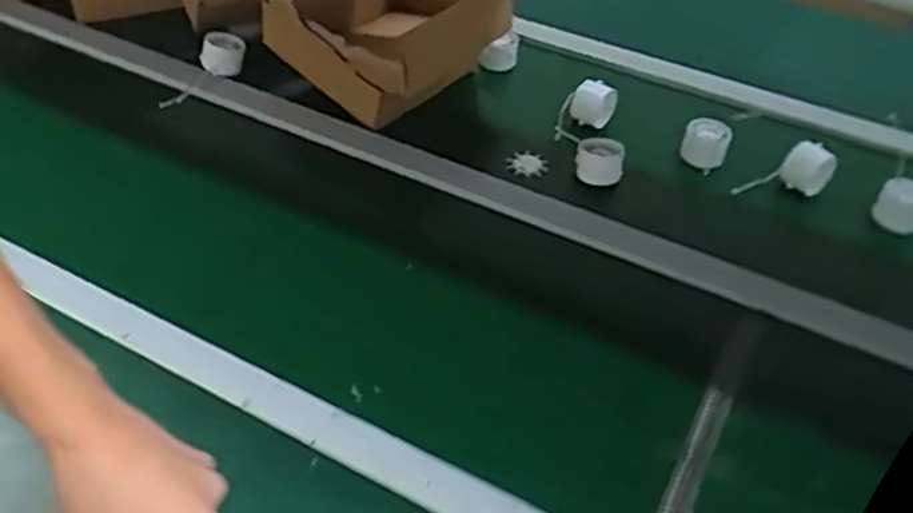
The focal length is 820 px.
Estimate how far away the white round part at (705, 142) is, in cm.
94.4
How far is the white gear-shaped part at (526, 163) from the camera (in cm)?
93.5
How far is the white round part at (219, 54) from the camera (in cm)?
103.3
